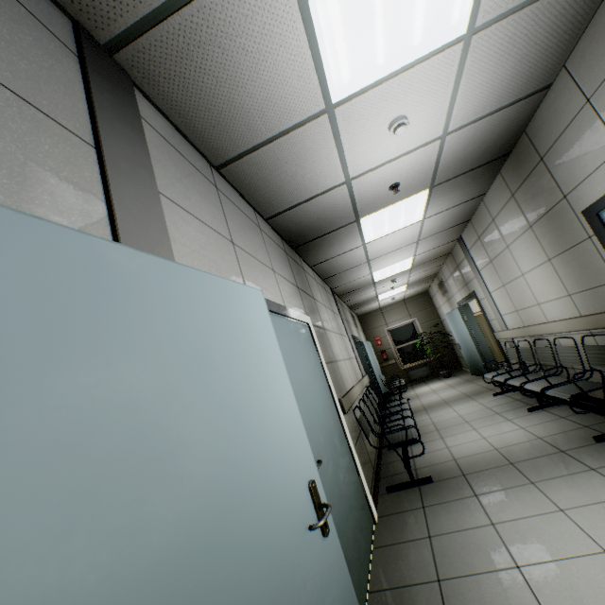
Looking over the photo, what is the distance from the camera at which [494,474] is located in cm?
314

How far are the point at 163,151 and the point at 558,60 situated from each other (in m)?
3.22

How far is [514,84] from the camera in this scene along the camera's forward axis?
8.56 feet

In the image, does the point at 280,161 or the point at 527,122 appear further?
the point at 527,122

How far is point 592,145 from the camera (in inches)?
104

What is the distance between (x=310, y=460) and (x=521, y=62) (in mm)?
3297

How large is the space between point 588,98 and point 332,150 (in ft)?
7.01

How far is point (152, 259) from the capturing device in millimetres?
997

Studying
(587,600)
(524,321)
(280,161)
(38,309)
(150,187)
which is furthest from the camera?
(524,321)

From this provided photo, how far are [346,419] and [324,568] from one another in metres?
2.40

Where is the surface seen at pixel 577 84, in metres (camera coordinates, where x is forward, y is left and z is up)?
(2.55, -2.32, 1.84)

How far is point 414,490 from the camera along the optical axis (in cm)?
337

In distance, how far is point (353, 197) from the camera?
3541 mm

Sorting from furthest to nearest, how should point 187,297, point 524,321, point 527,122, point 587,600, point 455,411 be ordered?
point 455,411 → point 524,321 → point 527,122 → point 587,600 → point 187,297

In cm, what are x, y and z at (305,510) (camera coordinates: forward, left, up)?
(125, -1, -86)

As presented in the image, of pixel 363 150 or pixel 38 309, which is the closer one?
pixel 38 309

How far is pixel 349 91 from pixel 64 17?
1.61m

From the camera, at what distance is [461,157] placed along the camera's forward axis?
346 cm

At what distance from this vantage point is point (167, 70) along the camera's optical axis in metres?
1.64

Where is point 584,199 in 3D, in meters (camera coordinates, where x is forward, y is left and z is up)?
(2.94, -2.74, 1.00)

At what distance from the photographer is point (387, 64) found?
2037mm

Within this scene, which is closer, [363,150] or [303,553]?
[303,553]

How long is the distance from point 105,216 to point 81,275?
46cm
